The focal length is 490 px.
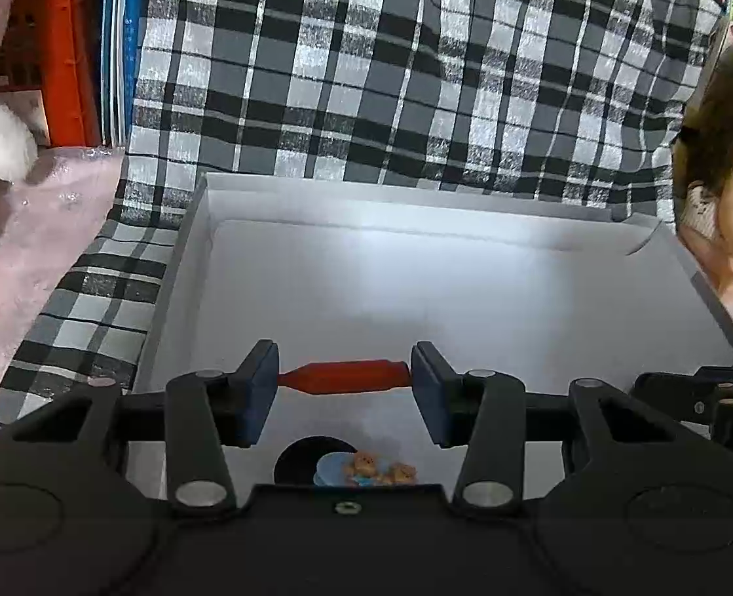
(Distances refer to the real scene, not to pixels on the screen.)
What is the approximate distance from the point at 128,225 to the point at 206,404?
0.669ft

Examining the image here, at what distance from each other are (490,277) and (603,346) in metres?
0.076

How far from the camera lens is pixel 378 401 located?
0.205 meters

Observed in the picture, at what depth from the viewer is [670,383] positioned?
183 millimetres

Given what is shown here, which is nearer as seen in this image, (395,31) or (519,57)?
(395,31)

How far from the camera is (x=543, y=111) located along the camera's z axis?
28.8 cm

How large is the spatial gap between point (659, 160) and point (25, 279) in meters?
0.436

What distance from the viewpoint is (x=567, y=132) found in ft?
0.985

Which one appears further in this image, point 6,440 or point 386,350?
point 386,350

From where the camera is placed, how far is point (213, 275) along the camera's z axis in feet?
0.777

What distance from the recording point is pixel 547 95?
28.3 centimetres

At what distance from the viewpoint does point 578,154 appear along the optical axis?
31.0 cm

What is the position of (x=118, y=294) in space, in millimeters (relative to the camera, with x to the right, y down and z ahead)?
(-119, 1, 215)

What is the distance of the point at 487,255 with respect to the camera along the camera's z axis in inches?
11.04

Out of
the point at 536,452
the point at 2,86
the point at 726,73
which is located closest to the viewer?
the point at 536,452

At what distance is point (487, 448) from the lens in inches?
2.94

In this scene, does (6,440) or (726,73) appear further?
(726,73)

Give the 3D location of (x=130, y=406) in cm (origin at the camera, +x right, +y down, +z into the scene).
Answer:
(-4.5, 2.2, 8.6)

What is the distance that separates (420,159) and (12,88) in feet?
0.930

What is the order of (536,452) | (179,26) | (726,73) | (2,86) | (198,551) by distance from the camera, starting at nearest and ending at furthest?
(198,551) < (536,452) < (179,26) < (2,86) < (726,73)

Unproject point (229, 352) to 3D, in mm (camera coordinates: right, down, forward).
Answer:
(-60, 25, 209)

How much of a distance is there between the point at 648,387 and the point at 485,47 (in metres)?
0.213

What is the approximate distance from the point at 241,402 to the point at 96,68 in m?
0.285
